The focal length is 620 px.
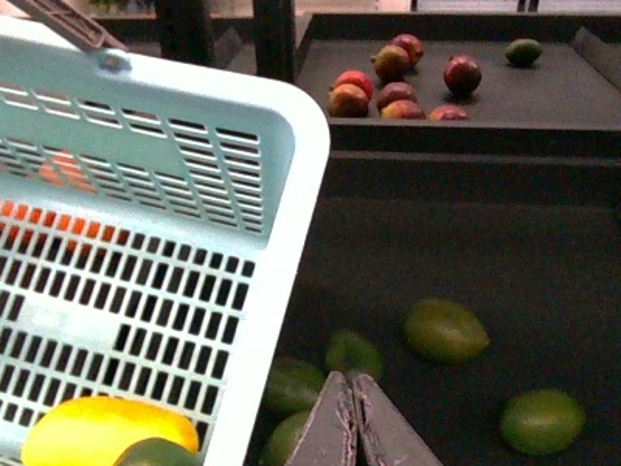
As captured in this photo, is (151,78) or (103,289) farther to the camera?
(103,289)

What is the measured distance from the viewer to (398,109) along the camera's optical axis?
3.328 ft

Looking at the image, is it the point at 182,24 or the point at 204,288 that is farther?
the point at 182,24

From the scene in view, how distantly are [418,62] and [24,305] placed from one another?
1022 mm

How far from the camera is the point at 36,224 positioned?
53.3 centimetres

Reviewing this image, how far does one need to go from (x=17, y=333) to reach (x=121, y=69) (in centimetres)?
28.4

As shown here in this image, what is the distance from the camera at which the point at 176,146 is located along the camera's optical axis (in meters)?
0.402

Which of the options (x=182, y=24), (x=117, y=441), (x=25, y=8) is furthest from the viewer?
(x=182, y=24)

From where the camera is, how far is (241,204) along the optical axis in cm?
46.4

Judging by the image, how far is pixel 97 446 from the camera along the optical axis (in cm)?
42.0

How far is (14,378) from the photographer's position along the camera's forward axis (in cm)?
50.0

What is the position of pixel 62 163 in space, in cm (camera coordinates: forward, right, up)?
(48.1, -19.4, 5.4)

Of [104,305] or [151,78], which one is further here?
[104,305]

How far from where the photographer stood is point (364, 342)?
64.0cm

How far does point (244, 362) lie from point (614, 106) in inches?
41.98

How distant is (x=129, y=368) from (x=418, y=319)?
311 millimetres

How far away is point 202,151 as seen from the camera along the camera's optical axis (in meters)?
0.400

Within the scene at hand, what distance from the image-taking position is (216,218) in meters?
0.504

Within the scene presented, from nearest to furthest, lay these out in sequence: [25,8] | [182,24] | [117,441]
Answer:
[25,8] → [117,441] → [182,24]

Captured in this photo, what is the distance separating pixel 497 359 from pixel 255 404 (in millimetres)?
457

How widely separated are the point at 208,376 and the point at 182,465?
12.8cm

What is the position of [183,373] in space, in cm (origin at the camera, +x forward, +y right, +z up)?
(49.7, -10.3, -11.5)

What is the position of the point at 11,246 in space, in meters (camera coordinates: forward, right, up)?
(0.539, -0.264, -0.012)
